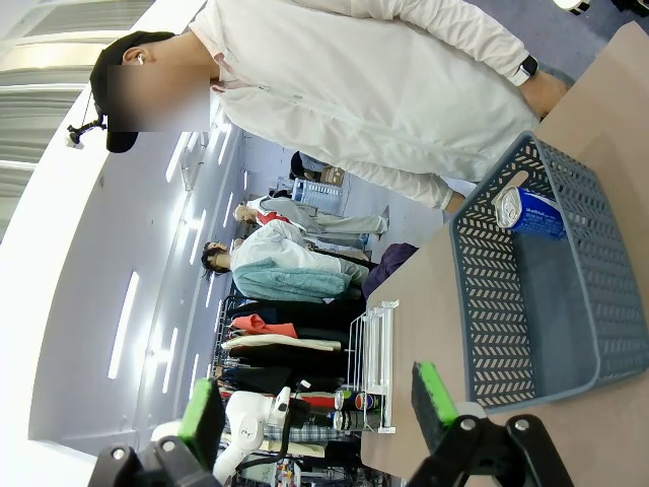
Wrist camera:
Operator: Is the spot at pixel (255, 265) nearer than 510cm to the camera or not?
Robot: yes
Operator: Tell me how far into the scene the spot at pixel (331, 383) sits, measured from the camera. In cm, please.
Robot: 190.4
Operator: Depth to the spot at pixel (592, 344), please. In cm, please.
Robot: 36.9
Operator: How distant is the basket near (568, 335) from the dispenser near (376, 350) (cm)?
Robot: 76.5
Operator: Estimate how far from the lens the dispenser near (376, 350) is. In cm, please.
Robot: 113.1
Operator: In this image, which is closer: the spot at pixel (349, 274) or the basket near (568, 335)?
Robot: basket near (568, 335)
